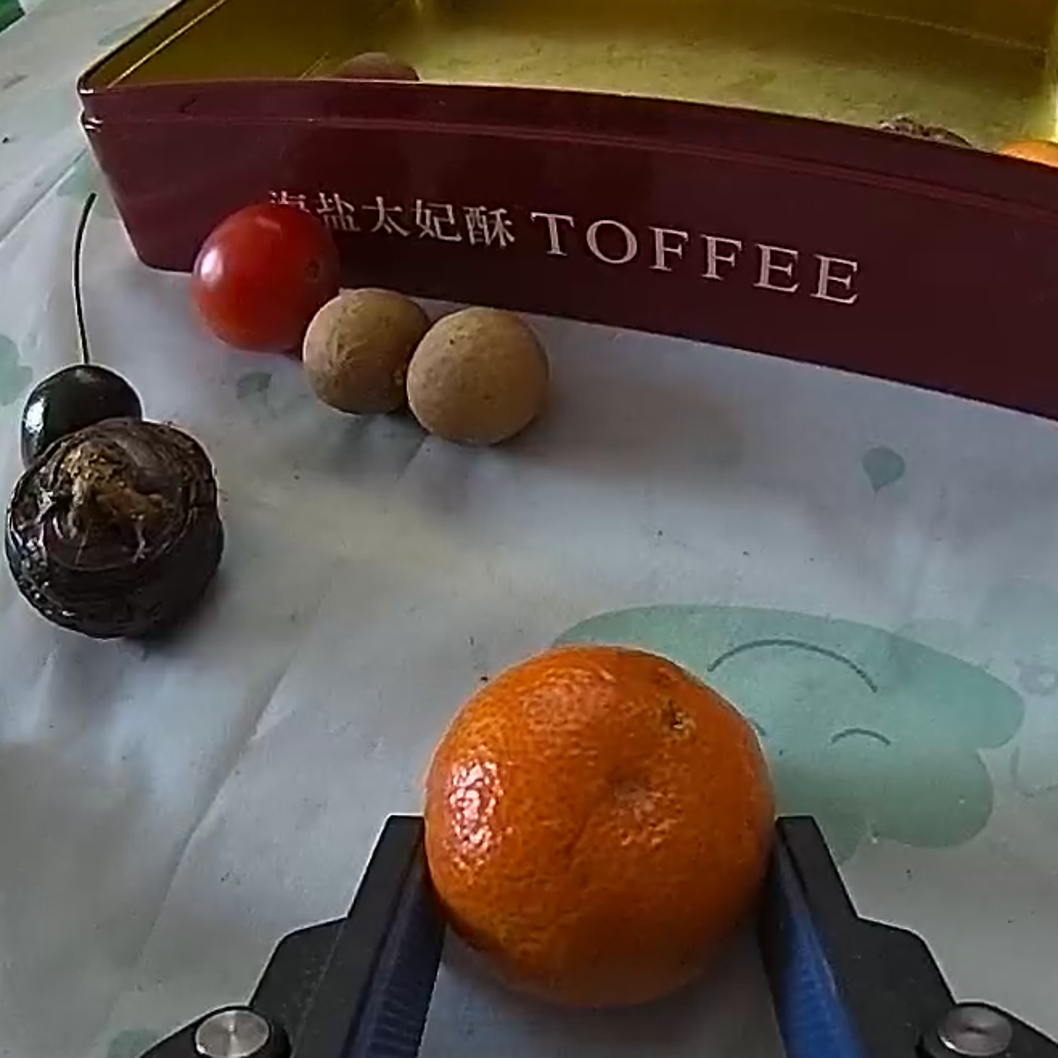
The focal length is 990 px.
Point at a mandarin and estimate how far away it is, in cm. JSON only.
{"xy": [598, 796], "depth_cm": 10.2}
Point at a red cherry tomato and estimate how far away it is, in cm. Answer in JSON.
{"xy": [267, 274], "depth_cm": 17.7}
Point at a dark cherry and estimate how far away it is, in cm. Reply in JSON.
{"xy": [81, 397], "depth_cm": 16.3}
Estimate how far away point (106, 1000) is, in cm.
12.0
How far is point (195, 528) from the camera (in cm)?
15.0
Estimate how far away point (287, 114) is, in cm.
17.2
